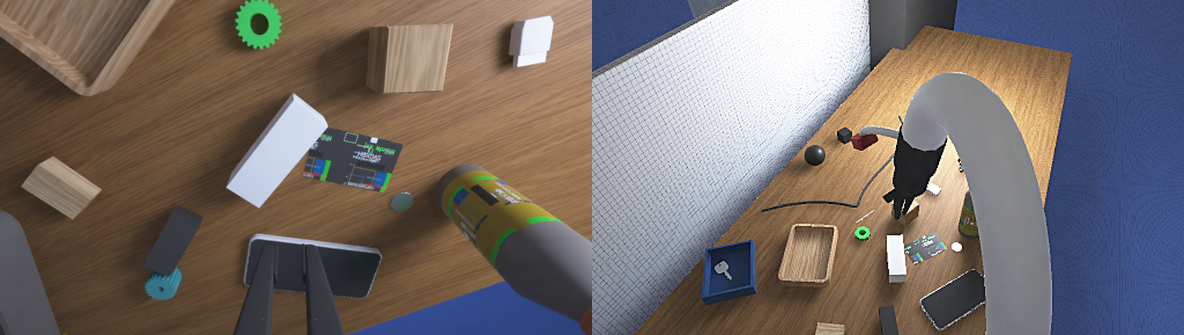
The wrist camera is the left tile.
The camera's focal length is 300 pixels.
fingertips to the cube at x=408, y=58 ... 0.16 m.
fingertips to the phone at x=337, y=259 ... 0.20 m.
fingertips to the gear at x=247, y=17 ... 0.18 m.
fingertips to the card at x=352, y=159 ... 0.16 m.
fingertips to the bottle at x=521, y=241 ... 0.17 m.
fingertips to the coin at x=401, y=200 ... 0.20 m.
